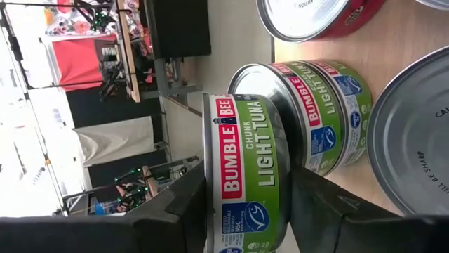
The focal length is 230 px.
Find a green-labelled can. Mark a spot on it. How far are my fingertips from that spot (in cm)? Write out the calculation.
Where the fingertips would meet: pixel (247, 168), depth ≈ 11.0 cm
Green-labelled can: pixel (349, 85), depth ≈ 13.5 cm
Forward = object depth - fingertip depth = 13.5 - 11.0 = 2.5 cm
Right of the fingertips ≈ 6.3 cm
Down from the fingertips ≈ -4.5 cm
Total distance = √(forward² + right² + down²) = √(2.5² + 6.3² + (-4.5)²) = 8.1 cm
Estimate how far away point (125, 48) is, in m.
2.354
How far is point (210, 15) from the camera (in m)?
2.313
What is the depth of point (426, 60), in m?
0.092
